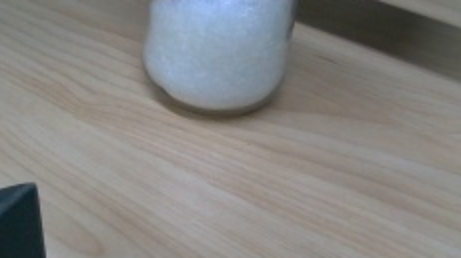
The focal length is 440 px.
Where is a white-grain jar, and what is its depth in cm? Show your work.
Position in the image: (221, 29)
Endpoints: (148, 10), (292, 22)
Size in the image = sqrt((292 - 148)^2 + (22 - 10)^2) = 144 px
Real size ≈ 5.1 cm
Depth = focal length * real size / size in the image = 440 * 5.1 / 144 = 15.6 cm
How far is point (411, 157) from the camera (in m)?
0.168
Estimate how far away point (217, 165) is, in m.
0.150
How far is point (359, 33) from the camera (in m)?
0.241
